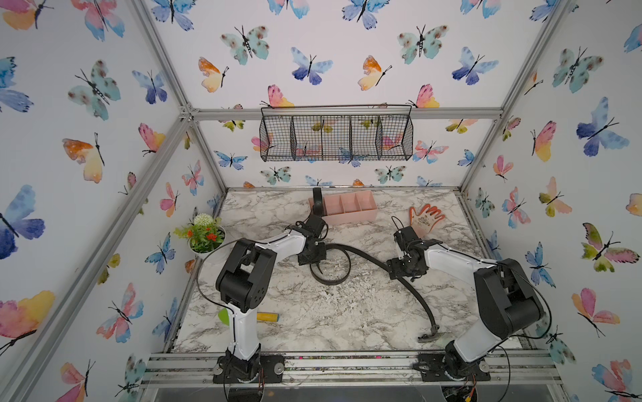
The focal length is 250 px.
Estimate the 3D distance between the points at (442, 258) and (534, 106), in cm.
75.0
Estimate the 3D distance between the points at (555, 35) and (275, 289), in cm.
119.7
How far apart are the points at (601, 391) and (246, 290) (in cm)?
88.4
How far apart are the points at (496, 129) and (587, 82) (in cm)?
33.5
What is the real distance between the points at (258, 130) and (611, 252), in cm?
104.9
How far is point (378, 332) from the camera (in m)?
0.825
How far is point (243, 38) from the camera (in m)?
0.786
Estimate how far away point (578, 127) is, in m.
0.680
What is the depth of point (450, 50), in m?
0.814
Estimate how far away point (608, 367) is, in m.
0.605
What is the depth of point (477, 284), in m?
0.491
